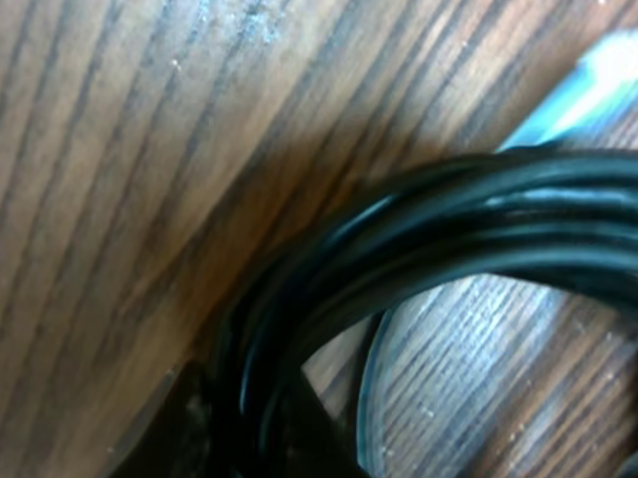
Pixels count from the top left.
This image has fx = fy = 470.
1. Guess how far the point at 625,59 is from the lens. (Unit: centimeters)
8.3 cm
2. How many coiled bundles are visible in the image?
One coiled bundle.
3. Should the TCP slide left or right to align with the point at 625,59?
right
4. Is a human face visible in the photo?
No, a human face is not visible in the photo.
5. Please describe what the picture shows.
The picture is a blurry close-up of a glossy black cable-like coil resting on a brown wood-grain surface, with a shiny pale blue strip partly visible behind it.
